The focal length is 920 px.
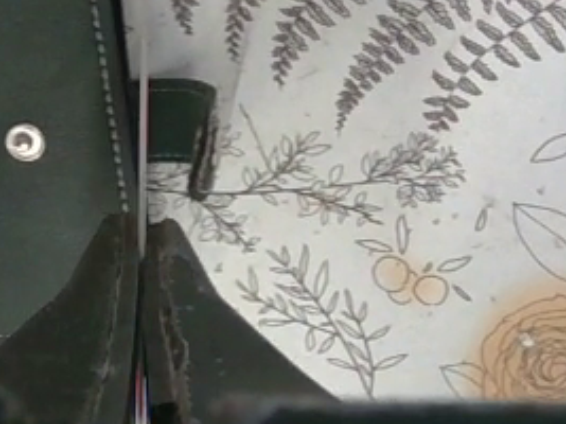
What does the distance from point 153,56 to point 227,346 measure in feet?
0.471

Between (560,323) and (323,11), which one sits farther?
(560,323)

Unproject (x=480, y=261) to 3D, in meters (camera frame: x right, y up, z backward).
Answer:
(0.047, -0.012, -0.237)

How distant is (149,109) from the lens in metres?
0.224

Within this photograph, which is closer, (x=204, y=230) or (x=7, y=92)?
(x=7, y=92)

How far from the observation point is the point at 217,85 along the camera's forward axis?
225mm

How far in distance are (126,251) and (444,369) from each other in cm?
14.3

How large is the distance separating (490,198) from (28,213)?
112 mm

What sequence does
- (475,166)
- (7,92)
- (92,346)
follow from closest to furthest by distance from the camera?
1. (92,346)
2. (7,92)
3. (475,166)

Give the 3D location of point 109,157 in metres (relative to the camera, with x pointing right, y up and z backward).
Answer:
(-0.041, 0.013, -0.212)

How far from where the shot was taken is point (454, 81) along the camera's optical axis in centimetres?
22.3

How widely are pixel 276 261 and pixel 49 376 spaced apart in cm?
15.9

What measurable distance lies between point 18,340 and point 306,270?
0.151 m

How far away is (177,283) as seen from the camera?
0.111m

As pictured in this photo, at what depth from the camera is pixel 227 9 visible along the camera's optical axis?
0.219 metres

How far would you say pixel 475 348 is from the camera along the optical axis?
24.4 cm

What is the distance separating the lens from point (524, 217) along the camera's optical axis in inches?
9.15

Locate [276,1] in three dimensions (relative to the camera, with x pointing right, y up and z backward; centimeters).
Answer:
(-0.2, 5.0, -21.8)

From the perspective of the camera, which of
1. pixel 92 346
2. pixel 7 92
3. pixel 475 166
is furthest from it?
pixel 475 166

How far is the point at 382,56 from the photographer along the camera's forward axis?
22.1 cm

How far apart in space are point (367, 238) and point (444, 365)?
3.9cm

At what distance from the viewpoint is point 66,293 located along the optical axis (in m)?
0.105

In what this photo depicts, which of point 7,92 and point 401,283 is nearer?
point 7,92
